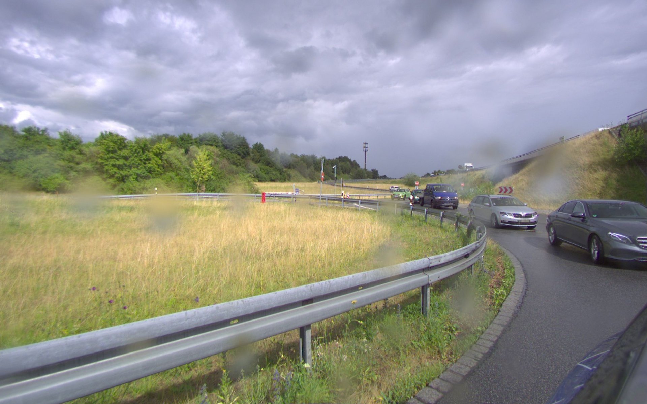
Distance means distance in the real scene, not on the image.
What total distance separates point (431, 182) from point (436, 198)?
2026 millimetres

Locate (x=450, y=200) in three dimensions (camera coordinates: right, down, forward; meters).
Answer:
(9.80, 0.17, 25.05)

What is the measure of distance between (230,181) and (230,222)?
38.6 metres

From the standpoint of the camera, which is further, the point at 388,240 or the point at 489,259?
the point at 388,240

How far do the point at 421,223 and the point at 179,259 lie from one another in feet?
37.6

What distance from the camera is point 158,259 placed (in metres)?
8.73

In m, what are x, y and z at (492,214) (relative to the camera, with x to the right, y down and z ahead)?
(8.12, 0.72, 15.66)

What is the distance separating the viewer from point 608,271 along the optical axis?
684 cm

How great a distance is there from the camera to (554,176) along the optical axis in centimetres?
2739

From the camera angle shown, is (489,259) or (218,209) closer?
(489,259)

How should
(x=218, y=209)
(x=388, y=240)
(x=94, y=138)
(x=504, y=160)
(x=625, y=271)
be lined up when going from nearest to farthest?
(x=625, y=271), (x=388, y=240), (x=218, y=209), (x=94, y=138), (x=504, y=160)

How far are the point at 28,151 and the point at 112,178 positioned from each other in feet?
45.4

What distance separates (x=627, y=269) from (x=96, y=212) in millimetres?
26789

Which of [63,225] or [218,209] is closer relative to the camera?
[63,225]

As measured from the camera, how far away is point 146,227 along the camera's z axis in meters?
17.5

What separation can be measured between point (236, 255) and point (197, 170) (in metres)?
43.1

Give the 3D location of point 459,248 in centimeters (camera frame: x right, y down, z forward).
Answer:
(389, 136, 932)

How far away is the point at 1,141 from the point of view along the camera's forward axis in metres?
48.9

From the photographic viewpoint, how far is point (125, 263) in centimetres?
767

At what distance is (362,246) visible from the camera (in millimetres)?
9522

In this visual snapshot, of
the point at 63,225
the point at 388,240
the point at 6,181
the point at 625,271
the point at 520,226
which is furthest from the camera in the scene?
the point at 6,181

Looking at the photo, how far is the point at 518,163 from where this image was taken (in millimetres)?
65194

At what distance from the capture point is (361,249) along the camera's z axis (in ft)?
30.4
